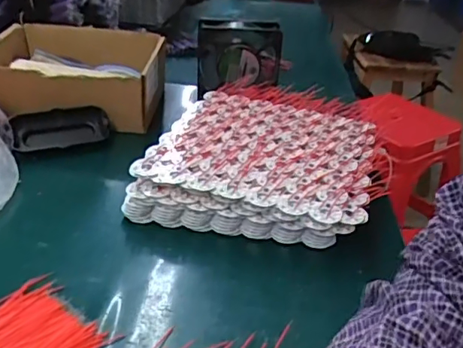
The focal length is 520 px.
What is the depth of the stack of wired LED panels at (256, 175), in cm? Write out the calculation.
Endpoints: (136, 160), (384, 193)
Real size ≈ 29.4 cm
Apparent size = √((384 - 136)² + (193 - 160)²) = 250 px
Depth = focal length × real size / apparent size = 520 × 29.4 / 250 = 61.2 cm
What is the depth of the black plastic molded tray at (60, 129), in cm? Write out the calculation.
Endpoints: (13, 133), (110, 123)
Real size ≈ 12.2 cm
Apparent size = √((110 - 13)² + (133 - 123)²) = 98 px
Depth = focal length × real size / apparent size = 520 × 12.2 / 98 = 64.7 cm
